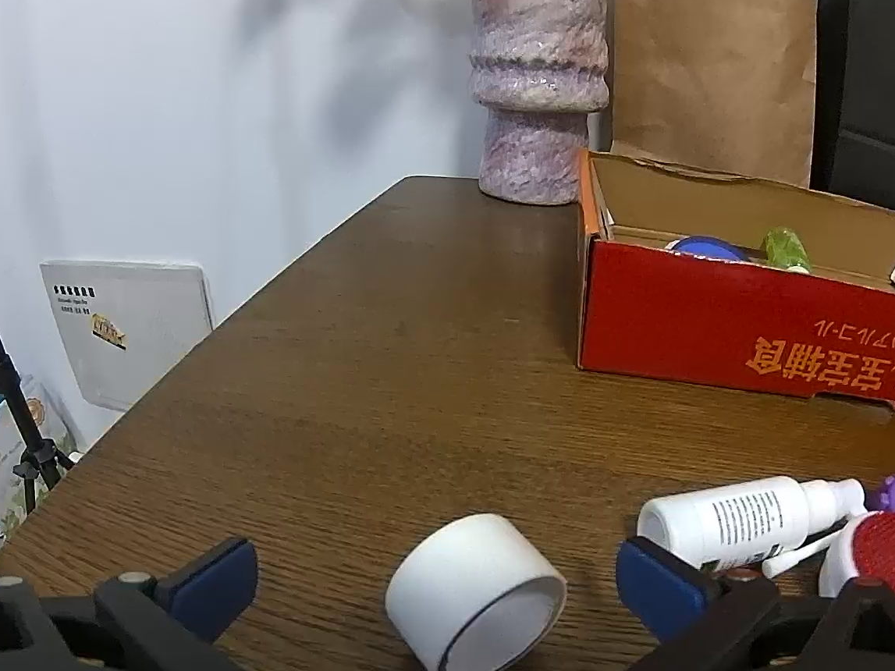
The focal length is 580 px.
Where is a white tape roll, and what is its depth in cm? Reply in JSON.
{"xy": [473, 598], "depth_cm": 13.0}
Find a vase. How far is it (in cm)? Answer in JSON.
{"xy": [538, 55], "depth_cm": 42.6}
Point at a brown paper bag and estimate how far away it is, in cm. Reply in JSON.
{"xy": [712, 45], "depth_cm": 42.6}
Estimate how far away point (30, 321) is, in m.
1.015
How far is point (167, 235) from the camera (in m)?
0.798
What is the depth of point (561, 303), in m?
0.350
